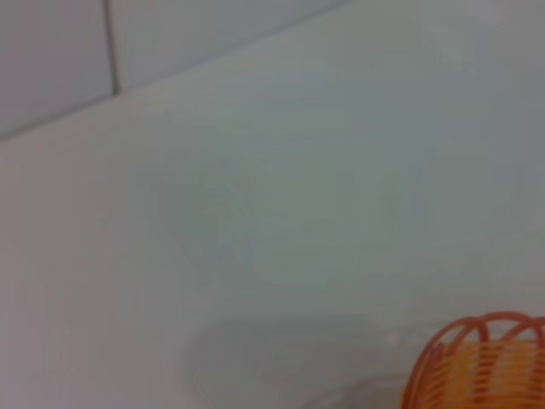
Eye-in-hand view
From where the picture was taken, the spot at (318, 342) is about 28 cm away.
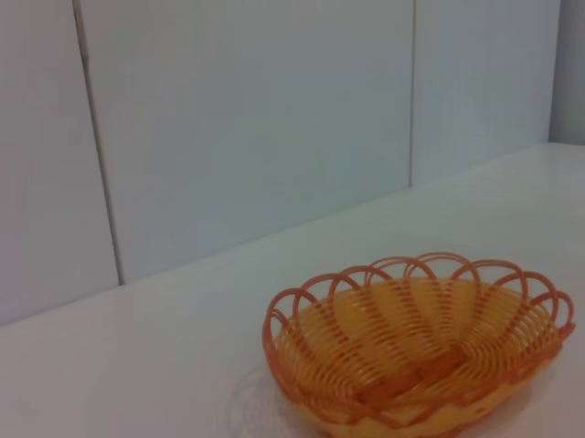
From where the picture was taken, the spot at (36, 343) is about 39 cm away.
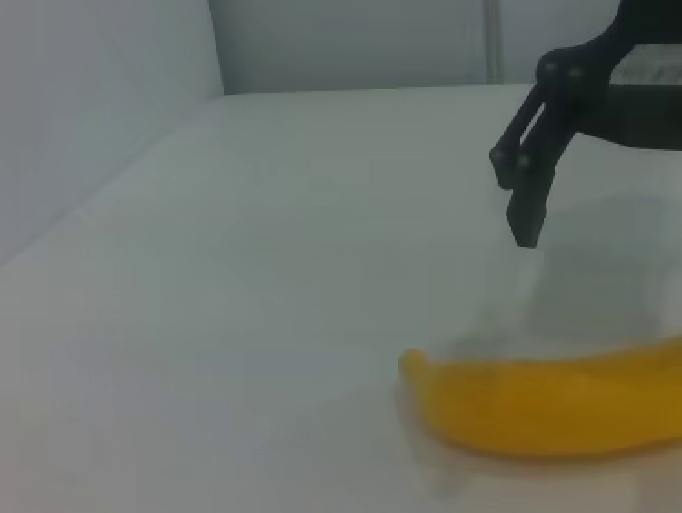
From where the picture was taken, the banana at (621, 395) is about 43 cm away.
